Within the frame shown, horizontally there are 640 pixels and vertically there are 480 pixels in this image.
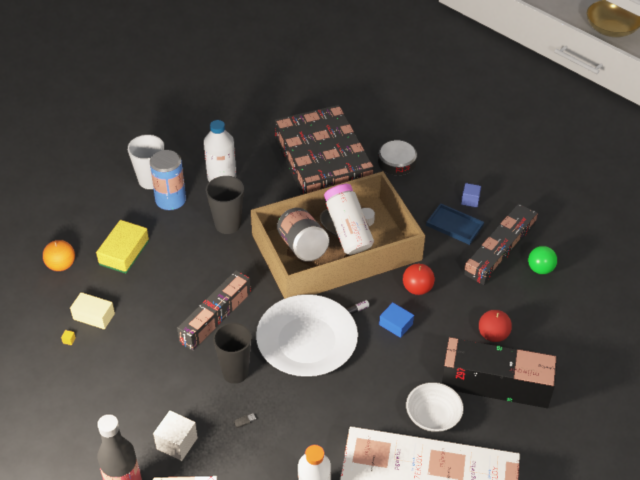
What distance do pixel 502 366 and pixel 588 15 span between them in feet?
3.81

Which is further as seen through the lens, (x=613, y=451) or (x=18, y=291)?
(x=18, y=291)

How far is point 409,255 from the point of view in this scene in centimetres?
212.3

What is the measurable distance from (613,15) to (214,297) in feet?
4.45

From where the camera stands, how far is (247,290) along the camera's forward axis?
81.60 inches

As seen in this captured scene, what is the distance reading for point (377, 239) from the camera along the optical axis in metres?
2.19

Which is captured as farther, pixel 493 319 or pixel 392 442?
pixel 493 319

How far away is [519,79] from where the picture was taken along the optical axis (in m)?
2.54

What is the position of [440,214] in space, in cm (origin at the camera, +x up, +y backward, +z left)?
(5.5, -223.5, -25.9)

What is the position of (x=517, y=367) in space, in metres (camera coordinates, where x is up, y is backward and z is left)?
(-0.230, -1.881, -0.357)

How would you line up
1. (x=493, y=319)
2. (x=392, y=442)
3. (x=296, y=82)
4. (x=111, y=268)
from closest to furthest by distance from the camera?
1. (x=392, y=442)
2. (x=493, y=319)
3. (x=111, y=268)
4. (x=296, y=82)

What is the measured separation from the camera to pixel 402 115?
245.4cm

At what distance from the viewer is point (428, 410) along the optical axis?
190.2cm

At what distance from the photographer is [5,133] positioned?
2.40 m

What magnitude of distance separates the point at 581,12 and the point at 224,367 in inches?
56.33

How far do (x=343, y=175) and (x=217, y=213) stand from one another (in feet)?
0.95

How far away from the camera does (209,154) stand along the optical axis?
2.23 meters
